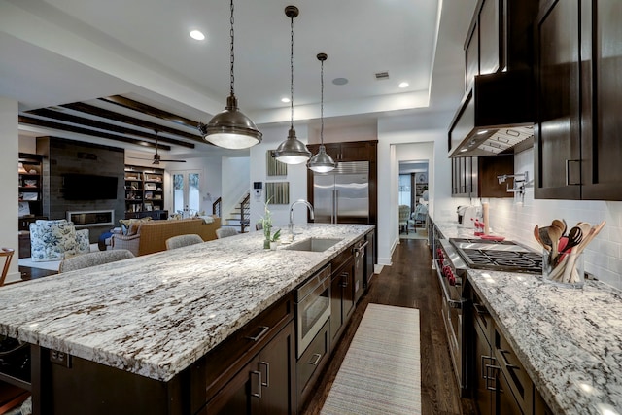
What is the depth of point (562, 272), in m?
1.385
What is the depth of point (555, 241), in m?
1.405
